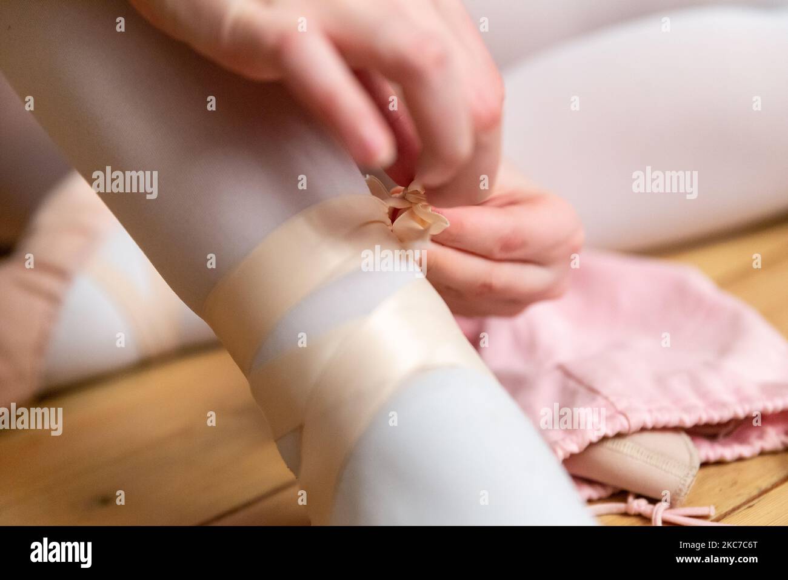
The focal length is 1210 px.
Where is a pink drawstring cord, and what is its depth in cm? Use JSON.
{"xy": [659, 512], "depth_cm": 49.0}
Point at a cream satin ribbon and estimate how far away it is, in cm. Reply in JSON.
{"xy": [347, 350], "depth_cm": 39.1}
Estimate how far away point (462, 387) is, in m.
0.39
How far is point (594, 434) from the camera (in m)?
0.51
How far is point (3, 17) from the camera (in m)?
0.42
